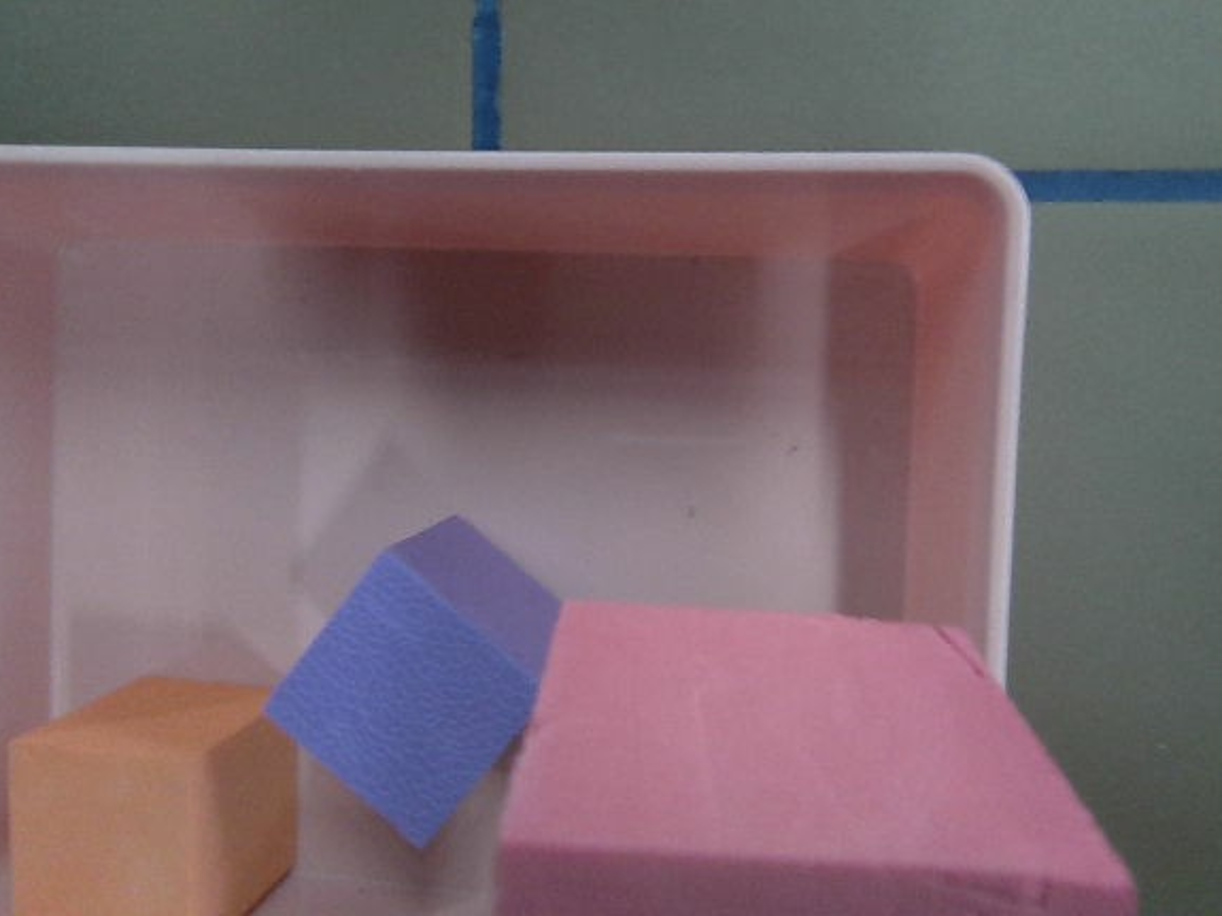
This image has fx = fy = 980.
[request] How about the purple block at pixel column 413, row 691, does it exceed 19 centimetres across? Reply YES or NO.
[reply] NO
